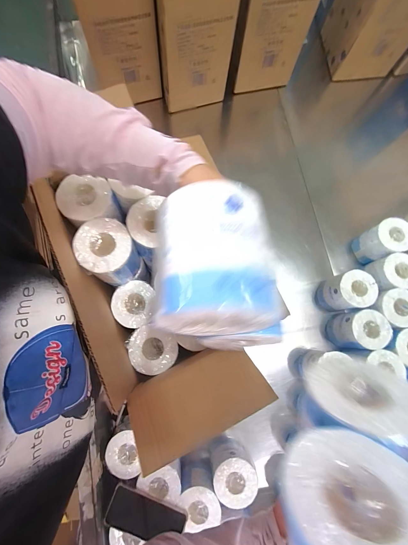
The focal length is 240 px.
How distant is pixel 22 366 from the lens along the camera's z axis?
7.05 inches

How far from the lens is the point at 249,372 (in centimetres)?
33.0

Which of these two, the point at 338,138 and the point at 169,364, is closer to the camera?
the point at 169,364

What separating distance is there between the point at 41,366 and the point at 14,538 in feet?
0.426

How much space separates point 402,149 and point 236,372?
116.6 centimetres

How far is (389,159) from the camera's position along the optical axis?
103.8 cm

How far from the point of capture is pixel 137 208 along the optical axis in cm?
41.8

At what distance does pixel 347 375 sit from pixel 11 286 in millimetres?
330

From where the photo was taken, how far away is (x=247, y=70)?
85.6 centimetres

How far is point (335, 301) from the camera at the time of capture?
670 mm

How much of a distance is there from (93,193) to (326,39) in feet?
3.718

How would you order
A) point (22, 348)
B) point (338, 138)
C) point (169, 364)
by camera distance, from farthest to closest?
point (338, 138)
point (169, 364)
point (22, 348)

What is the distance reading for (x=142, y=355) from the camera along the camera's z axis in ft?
1.464

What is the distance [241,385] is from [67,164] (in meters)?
0.363

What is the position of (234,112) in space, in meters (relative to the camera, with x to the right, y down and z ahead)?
(0.106, -0.625, 0.980)

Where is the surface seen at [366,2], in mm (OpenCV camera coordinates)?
(476, -802, 799)

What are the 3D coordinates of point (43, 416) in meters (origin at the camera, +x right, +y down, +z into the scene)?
(-0.149, 0.132, 0.195)

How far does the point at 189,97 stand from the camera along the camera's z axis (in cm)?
85.3

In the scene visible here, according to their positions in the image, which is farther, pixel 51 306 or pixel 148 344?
pixel 148 344

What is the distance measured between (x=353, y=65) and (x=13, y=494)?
1.368 metres

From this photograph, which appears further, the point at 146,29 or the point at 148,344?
the point at 146,29

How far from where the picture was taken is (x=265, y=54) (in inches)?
32.18

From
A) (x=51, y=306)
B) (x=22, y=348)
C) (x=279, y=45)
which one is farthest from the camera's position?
(x=279, y=45)
